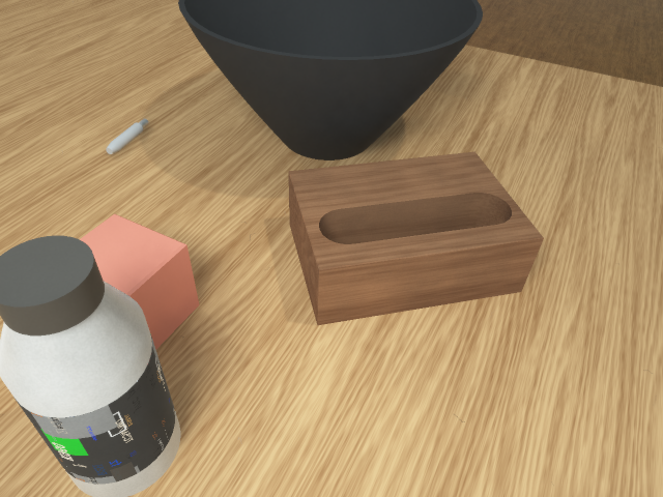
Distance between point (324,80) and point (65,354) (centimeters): 20
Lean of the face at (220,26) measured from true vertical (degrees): 29
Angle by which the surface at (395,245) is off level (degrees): 0
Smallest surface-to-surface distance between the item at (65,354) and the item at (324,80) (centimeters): 16
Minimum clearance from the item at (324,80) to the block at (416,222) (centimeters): 3
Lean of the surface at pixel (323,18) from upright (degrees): 31
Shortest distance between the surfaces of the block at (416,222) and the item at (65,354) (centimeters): 8
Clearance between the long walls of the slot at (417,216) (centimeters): 3
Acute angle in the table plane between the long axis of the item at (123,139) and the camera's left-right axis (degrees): 71
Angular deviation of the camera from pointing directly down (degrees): 47
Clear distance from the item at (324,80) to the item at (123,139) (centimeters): 9
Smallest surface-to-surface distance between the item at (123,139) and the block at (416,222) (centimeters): 16
